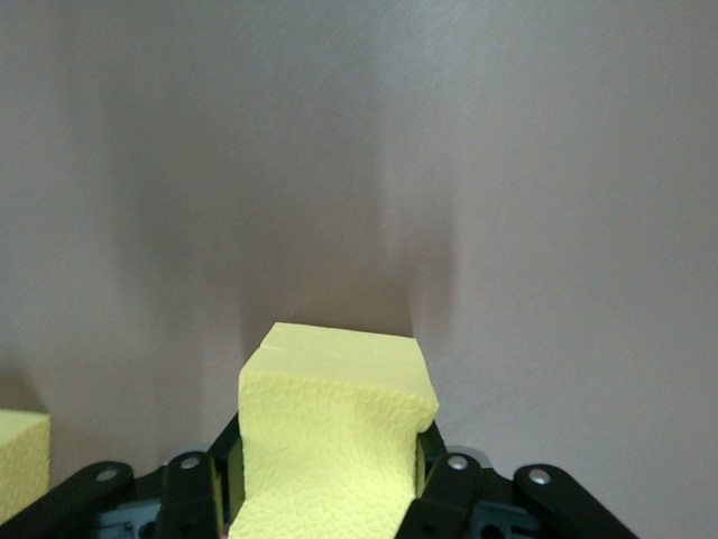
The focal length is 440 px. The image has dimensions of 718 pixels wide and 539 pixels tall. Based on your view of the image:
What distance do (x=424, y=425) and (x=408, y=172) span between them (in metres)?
0.102

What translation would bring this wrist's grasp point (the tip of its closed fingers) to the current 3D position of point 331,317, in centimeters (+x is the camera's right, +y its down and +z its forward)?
(-0.3, -4.4, 2.6)

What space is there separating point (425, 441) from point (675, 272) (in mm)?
140

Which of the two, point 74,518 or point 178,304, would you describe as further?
point 178,304

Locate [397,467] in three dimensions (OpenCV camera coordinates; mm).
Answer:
(11, 59, 133)

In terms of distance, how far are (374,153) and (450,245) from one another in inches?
1.99

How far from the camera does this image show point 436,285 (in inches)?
7.41

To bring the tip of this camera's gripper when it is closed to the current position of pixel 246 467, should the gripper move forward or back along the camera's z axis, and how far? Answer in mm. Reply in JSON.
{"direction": "back", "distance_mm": 32}

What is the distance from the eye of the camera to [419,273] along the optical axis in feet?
0.616

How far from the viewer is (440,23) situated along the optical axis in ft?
0.577

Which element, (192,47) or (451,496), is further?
(192,47)

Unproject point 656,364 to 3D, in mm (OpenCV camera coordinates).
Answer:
(131, 40, 192)

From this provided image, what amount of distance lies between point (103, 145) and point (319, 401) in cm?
14.3

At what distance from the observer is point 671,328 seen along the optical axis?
0.190m

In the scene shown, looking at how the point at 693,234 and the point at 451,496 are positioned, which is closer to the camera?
the point at 451,496

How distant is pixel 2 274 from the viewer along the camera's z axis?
188 millimetres

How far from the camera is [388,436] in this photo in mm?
132

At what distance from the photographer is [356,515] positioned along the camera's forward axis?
135mm

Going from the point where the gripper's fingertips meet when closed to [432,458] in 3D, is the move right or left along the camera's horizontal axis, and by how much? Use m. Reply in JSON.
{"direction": "right", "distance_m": 0.030}

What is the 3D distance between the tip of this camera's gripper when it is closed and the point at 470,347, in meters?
0.071

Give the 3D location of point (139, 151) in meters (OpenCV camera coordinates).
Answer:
(-0.094, -0.052, 0.182)

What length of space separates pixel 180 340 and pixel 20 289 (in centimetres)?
7.3

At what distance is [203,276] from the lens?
0.617 ft

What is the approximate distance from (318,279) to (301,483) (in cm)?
8.3

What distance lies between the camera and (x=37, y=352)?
0.631ft
